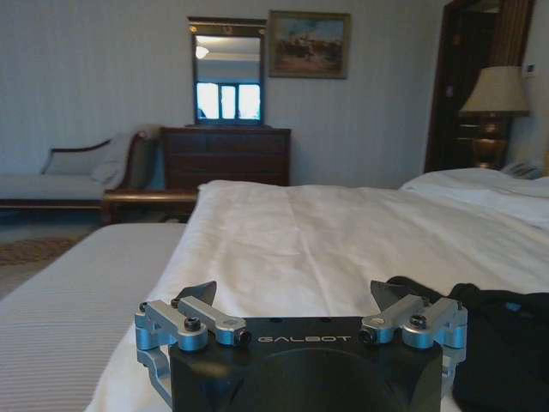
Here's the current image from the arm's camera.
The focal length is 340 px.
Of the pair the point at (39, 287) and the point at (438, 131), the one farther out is the point at (438, 131).
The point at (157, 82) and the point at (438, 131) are 2.90 m apart.
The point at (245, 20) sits 3.19 m from the camera.
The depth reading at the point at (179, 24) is 3.20 m.
